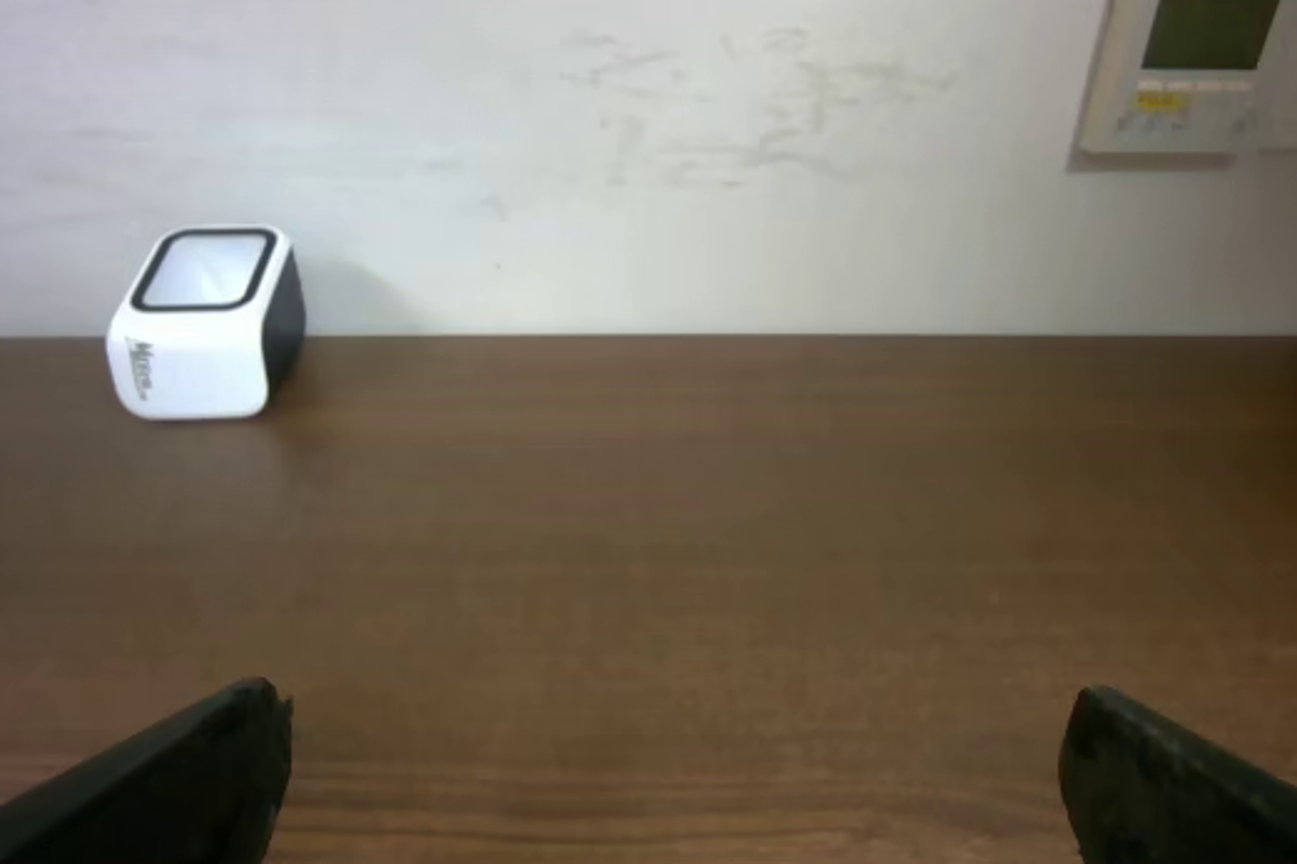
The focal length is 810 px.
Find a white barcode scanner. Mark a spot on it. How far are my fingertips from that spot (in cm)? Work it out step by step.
Where the fingertips would meet: at (670, 724), depth ≈ 9.5 cm
White barcode scanner: at (207, 329), depth ≈ 48.1 cm
Ahead = object depth - fingertip depth = 48.1 - 9.5 = 38.6 cm
Right of the fingertips ≈ -27.8 cm
Down from the fingertips ≈ -9.3 cm
Straight-line distance = √(ahead² + right² + down²) = √(38.6² + (-27.8)² + (-9.3)²) = 48.5 cm
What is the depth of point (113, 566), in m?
0.38
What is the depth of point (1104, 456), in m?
0.49
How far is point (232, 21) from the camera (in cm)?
52.1
